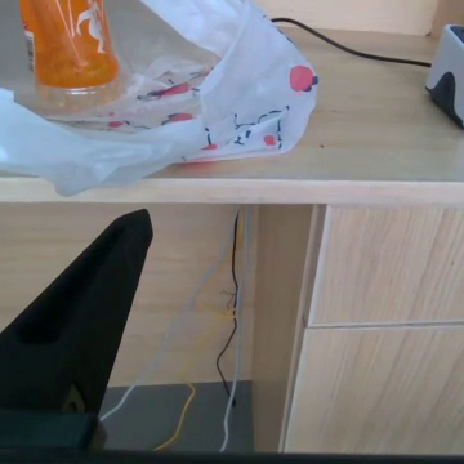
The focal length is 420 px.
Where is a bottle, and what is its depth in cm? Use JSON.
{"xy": [74, 59], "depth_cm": 32.7}
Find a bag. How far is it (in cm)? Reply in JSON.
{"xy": [217, 102], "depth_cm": 27.3}
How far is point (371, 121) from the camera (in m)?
0.351
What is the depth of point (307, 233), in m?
0.327
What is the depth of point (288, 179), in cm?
27.9
